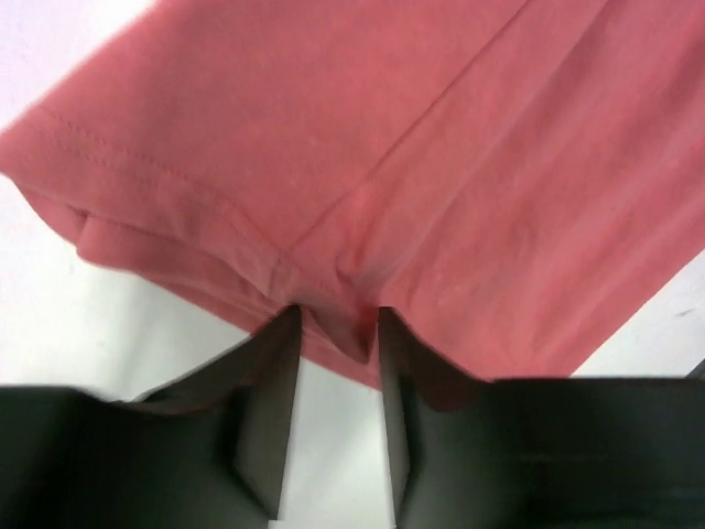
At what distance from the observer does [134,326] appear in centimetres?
17.4

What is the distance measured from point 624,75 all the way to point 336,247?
0.380ft

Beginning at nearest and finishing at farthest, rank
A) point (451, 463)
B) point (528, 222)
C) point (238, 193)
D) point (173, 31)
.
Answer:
1. point (451, 463)
2. point (173, 31)
3. point (238, 193)
4. point (528, 222)

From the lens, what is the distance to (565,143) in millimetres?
153

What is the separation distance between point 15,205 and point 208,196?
70mm

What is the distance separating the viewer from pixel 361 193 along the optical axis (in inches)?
5.71

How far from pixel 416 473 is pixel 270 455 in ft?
0.164

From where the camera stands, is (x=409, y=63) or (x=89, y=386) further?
(x=89, y=386)

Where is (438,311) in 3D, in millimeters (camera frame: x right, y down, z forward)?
(33, 16, 172)

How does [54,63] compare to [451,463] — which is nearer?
[451,463]

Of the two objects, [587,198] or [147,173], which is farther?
[587,198]

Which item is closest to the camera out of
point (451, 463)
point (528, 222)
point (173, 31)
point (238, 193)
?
point (451, 463)

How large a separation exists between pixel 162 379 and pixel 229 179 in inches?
3.99

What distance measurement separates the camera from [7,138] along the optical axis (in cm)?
11.6

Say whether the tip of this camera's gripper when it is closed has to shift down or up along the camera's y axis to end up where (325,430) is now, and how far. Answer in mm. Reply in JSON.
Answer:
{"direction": "down", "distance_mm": 63}

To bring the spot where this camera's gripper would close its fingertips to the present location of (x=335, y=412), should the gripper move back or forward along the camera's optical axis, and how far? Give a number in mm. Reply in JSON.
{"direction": "forward", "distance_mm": 58}

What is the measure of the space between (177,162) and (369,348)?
0.304 feet

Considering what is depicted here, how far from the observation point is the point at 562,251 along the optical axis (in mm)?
172

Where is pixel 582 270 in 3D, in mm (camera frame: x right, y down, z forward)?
(94, 0, 178)

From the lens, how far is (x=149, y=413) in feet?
0.142

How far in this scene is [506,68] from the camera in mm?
135

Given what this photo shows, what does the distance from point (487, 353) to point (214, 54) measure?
0.505 feet

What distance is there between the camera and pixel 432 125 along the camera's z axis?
14.0 centimetres

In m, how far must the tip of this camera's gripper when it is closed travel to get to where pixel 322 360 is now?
0.037

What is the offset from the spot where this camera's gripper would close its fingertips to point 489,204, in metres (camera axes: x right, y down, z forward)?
(0.055, -0.041, 0.009)

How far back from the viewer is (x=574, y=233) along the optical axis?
16.9 centimetres

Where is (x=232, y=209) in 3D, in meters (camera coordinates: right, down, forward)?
(-0.040, -0.020, 0.140)
